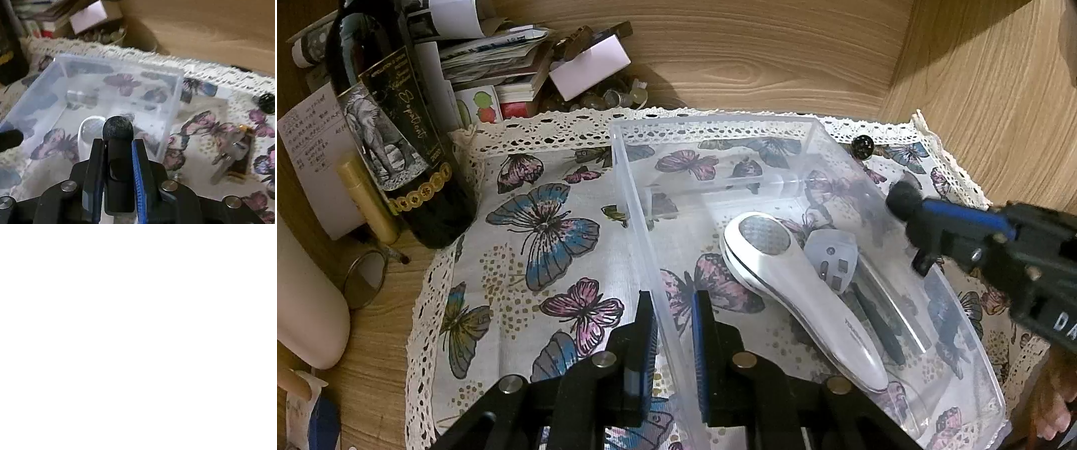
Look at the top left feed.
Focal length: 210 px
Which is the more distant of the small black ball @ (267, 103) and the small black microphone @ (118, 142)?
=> The small black ball
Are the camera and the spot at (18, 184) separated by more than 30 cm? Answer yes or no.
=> No
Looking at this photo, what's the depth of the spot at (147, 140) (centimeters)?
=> Around 24.9 cm
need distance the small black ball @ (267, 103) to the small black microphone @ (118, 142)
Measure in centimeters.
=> Around 24.2 cm
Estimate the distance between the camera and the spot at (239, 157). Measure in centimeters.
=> Around 21.3 cm
